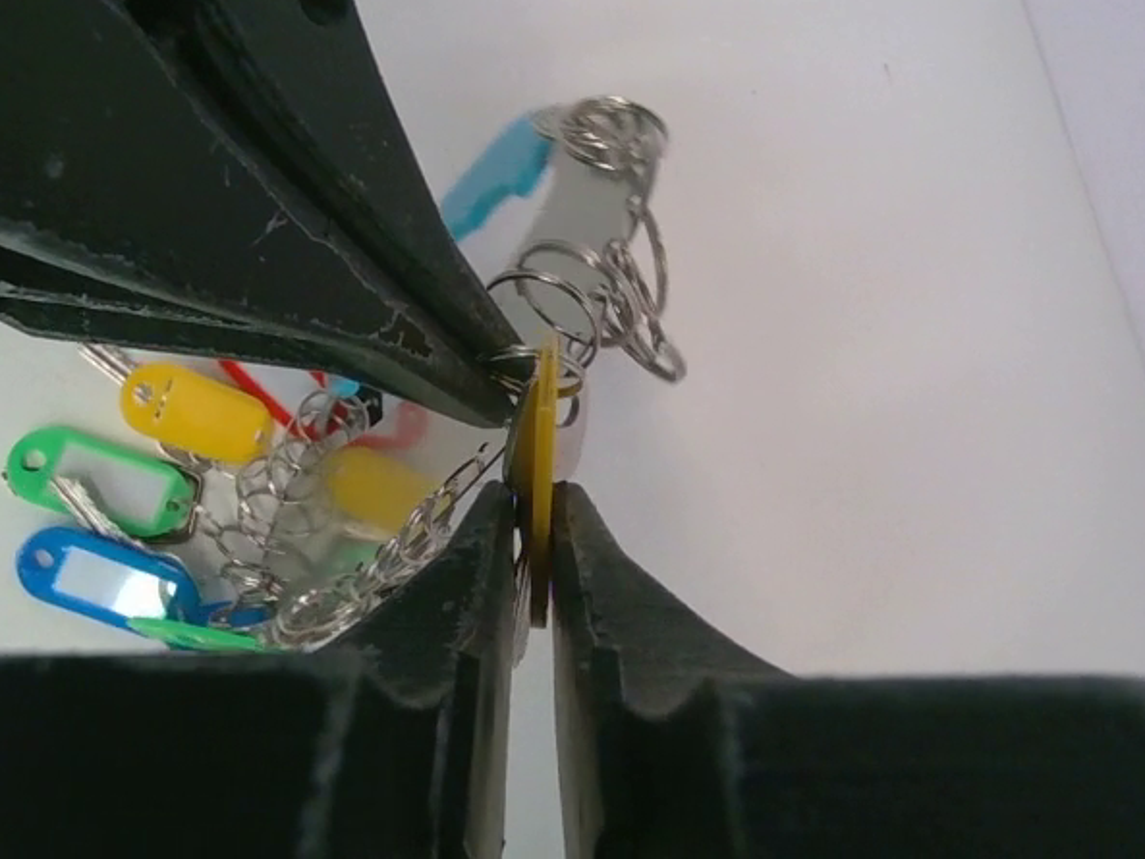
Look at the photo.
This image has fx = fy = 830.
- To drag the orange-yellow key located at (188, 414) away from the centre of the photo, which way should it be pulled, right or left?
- left
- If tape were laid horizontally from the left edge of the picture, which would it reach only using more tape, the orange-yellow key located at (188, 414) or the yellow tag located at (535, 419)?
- the yellow tag
